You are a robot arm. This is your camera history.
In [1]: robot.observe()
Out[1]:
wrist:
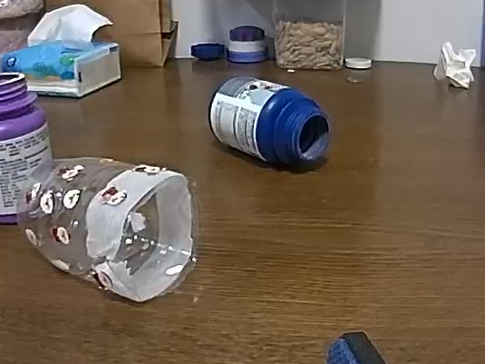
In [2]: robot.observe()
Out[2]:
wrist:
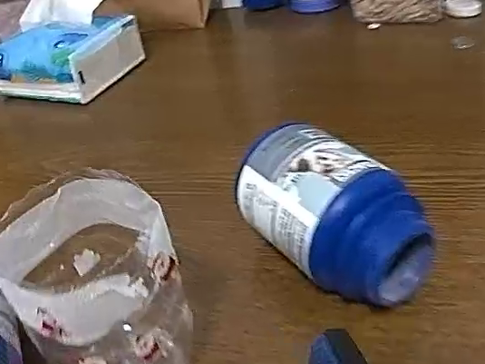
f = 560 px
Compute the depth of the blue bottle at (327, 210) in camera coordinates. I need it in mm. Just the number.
232
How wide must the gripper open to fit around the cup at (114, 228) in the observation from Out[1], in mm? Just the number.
68
